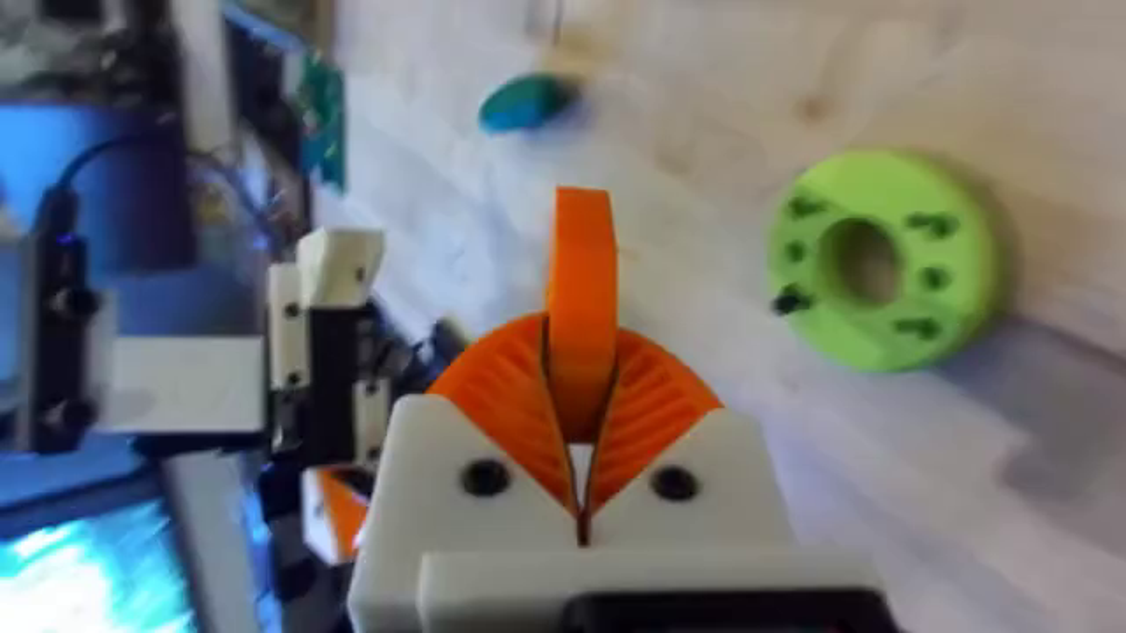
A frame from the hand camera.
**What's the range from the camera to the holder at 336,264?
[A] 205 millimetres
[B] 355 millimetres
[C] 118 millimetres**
B

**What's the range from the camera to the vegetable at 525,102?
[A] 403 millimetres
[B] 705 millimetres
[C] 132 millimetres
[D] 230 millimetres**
A

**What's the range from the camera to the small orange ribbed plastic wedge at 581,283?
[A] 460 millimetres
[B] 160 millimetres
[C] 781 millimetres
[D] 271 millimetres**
B

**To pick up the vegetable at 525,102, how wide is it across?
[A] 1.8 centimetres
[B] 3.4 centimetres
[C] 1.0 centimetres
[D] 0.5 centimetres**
B

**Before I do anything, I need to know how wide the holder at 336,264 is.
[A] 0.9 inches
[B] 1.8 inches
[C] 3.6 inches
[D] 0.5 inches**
B

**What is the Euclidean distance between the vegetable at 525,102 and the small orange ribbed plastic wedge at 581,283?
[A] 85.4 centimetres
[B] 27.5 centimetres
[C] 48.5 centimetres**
B

